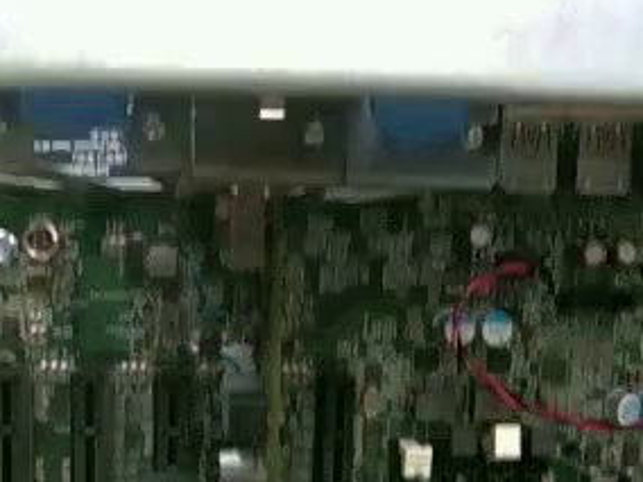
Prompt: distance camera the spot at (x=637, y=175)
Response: Approx. 221 mm

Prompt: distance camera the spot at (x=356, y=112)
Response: Approx. 117 mm

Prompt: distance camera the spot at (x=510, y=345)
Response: Approx. 231 mm

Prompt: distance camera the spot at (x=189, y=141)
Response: Approx. 114 mm

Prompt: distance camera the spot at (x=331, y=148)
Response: Approx. 117 mm

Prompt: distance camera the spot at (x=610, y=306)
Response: Approx. 233 mm

